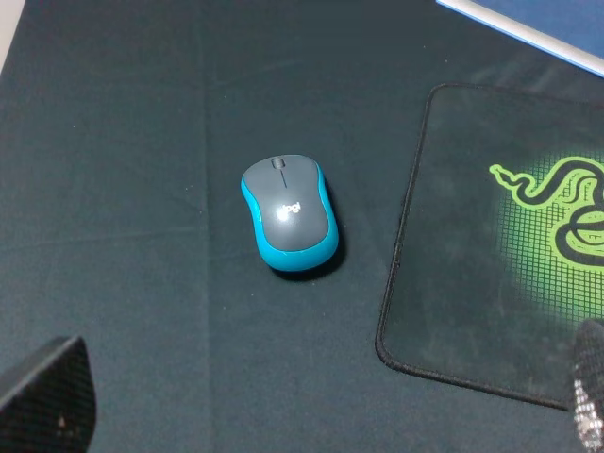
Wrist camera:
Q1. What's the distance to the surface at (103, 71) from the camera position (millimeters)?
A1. ~500 millimeters

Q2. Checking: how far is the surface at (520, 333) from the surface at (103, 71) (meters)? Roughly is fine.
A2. ~0.39 meters

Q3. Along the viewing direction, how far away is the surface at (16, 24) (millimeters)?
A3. ~537 millimeters

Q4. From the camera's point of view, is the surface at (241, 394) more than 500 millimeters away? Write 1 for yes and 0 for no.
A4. 0

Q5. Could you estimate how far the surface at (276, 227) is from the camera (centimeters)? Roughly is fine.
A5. ~37 centimeters

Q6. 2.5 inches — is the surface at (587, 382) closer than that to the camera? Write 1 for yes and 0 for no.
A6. 0

